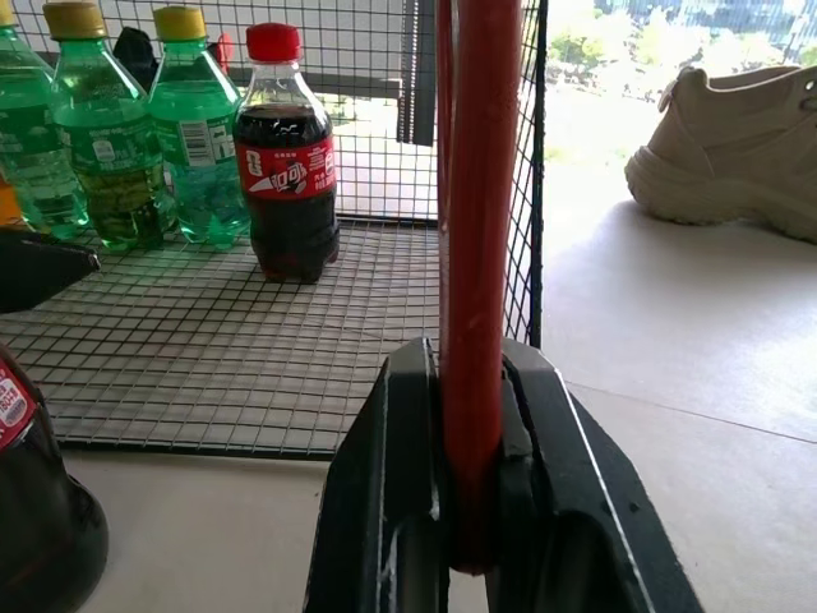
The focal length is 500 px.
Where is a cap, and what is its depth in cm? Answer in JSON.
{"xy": [271, 41], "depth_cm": 26.7}
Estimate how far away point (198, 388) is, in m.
0.253
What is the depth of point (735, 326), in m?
0.324
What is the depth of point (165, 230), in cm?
36.2
